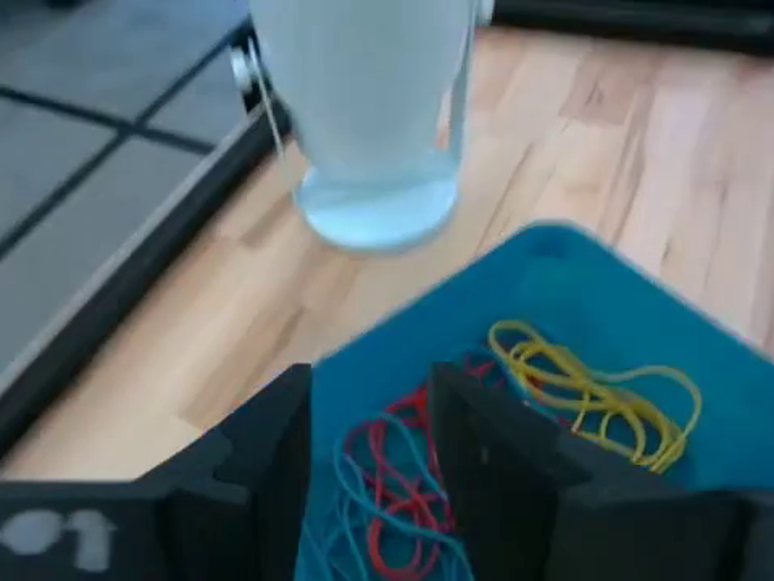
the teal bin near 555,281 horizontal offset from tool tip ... 0.099 m right
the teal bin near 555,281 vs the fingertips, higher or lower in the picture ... higher
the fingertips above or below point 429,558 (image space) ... above
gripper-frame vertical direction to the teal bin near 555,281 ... down
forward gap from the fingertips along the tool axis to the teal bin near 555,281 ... 0.141 m
